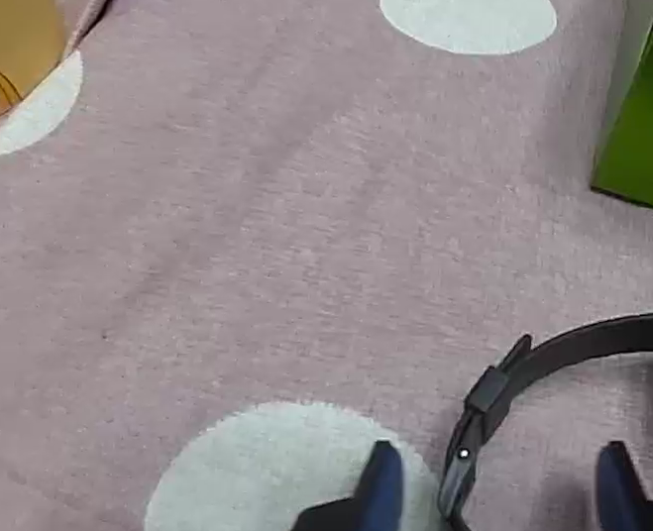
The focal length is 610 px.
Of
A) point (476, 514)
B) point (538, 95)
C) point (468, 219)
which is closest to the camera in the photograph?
point (476, 514)

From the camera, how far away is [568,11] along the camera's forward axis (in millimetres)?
227

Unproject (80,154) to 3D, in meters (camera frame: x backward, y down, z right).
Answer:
(-0.195, -0.038, -0.086)

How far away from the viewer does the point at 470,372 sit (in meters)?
0.143

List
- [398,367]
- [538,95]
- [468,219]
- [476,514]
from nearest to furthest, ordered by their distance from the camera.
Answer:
[476,514] → [398,367] → [468,219] → [538,95]

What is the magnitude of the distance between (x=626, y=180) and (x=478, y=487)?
0.100 m

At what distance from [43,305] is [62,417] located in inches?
1.39

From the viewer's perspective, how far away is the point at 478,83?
0.201m

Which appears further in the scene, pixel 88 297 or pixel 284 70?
pixel 284 70

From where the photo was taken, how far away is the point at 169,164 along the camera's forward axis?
18.9 centimetres

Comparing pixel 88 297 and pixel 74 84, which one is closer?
pixel 88 297

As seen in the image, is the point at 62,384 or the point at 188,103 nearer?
the point at 62,384

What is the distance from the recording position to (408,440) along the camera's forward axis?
13.6 cm

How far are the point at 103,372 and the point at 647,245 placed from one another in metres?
0.156

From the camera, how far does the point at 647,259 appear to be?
157 millimetres

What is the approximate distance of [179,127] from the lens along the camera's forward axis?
19.9 cm

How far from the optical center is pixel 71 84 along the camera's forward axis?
0.702ft

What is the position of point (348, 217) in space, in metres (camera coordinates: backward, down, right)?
(-0.172, -0.014, 0.006)

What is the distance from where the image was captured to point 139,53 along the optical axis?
8.79 inches

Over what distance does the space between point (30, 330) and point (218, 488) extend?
0.242 feet

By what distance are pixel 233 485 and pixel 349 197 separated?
8.6 cm

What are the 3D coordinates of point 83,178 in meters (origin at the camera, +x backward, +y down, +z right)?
(-0.189, -0.028, -0.082)

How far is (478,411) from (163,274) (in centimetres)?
9.4
